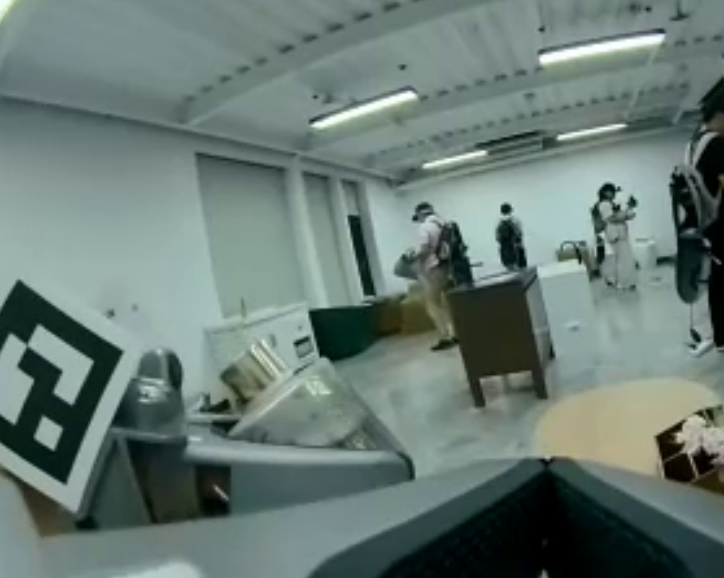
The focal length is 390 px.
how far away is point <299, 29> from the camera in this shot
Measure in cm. Point <299, 29> sits about 274.5 cm away.
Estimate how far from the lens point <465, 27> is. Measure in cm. The depth is 279.6 cm.
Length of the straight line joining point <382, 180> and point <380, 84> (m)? My estimate is 1.574 m.
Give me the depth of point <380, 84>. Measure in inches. About 149.8 in.
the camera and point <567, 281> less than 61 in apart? nope
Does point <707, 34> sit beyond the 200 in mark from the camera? nope
